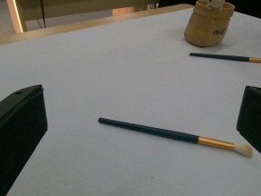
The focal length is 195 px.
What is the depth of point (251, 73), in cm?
32.4
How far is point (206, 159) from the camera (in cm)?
18.9
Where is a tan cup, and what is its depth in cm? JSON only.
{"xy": [207, 23], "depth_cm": 36.9}
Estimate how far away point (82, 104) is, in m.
0.241
